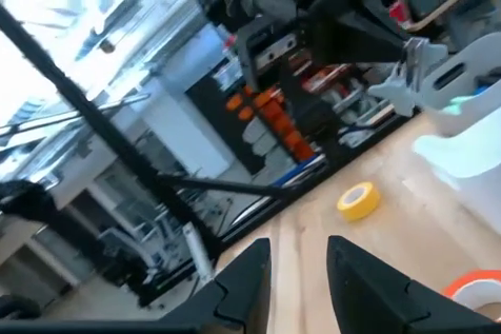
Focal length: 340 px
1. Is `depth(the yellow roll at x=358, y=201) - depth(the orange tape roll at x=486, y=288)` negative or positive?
positive
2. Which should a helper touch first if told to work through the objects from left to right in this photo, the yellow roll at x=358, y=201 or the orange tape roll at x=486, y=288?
the yellow roll
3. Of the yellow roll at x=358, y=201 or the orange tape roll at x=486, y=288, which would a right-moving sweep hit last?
the orange tape roll
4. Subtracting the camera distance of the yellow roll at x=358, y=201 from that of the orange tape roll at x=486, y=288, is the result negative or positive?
negative
